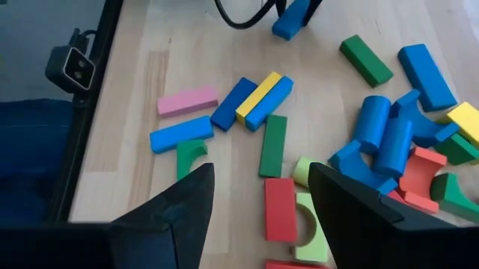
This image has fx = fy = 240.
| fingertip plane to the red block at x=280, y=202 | 106 mm. |
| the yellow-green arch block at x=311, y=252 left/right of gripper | Right. |
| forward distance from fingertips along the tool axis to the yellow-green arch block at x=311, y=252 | 74 mm. |
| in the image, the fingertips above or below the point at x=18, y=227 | Above. |
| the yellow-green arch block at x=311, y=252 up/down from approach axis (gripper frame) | 124 mm down. |
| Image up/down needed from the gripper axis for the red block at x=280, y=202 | Down. |
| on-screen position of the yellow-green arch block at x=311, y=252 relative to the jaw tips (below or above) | Below. |
